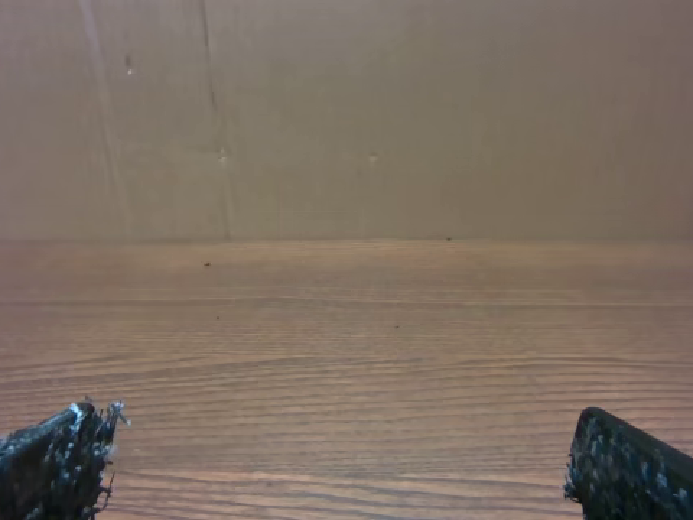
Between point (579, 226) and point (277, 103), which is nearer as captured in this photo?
point (277, 103)

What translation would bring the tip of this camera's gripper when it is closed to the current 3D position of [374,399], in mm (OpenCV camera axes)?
(22, 73, 265)

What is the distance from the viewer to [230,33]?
0.54 metres

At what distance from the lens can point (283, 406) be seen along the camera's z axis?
1.165 feet

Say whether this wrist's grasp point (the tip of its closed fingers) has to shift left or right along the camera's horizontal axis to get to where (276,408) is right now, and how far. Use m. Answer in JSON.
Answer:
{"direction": "left", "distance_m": 0.053}

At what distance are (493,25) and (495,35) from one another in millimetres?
11

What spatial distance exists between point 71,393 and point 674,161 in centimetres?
70.1

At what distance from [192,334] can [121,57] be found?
35.2 centimetres

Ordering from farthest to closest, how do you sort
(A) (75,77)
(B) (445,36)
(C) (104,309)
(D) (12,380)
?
(A) (75,77)
(B) (445,36)
(C) (104,309)
(D) (12,380)

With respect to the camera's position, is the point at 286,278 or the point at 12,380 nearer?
the point at 12,380

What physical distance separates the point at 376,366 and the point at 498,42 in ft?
1.28

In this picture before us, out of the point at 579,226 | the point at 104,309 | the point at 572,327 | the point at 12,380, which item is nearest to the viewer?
the point at 12,380

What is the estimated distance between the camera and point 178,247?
62.4 centimetres

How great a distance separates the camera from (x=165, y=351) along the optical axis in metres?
0.42

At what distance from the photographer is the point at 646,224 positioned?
2.015ft

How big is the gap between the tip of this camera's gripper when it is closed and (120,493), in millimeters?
267

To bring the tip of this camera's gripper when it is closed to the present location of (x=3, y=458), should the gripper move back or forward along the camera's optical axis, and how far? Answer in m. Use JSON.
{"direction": "back", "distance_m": 0.028}

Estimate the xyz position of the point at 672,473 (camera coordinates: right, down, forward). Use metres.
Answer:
(0.048, 0.031, 0.068)

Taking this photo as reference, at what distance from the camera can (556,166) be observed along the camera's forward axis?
1.924 ft

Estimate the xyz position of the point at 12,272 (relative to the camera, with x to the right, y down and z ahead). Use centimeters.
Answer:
(-41.2, 1.5, 57.3)

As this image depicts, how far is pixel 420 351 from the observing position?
0.41m

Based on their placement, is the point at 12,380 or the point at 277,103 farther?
the point at 277,103

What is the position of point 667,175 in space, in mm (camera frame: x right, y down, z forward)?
(406, -107, 586)

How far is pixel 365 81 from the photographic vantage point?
0.55 metres

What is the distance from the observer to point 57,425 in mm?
78

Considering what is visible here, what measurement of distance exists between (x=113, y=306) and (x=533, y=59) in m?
0.54

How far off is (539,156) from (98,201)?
22.79 inches
